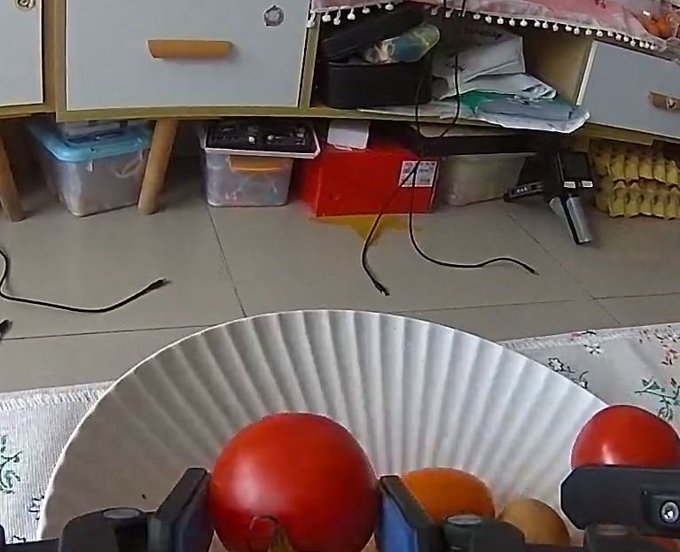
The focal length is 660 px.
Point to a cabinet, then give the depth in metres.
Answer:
(48, 31), 0.818 metres

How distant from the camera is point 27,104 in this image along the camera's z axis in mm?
858

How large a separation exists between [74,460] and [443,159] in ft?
3.54

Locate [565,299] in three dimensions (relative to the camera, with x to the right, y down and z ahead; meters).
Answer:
(0.365, 0.032, 1.027)

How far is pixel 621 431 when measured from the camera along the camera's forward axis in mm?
173

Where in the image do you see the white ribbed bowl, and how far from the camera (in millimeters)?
(295, 361), 219 millimeters

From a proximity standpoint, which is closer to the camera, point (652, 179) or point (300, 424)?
point (300, 424)

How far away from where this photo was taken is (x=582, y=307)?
3.362 feet

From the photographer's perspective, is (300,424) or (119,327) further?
(119,327)

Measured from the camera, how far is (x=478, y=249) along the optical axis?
111.2 centimetres

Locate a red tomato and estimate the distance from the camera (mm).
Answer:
(292,491), 127 mm

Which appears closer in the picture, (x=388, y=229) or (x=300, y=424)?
(x=300, y=424)

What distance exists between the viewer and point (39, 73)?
840mm

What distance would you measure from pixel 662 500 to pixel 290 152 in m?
0.95

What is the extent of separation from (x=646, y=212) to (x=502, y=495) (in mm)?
1351

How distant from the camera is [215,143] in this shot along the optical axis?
1.02m

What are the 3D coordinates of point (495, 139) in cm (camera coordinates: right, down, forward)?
(28.6, -25.4, 118.0)

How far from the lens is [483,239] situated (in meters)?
1.15

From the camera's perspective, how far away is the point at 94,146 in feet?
3.19

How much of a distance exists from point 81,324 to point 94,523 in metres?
0.76
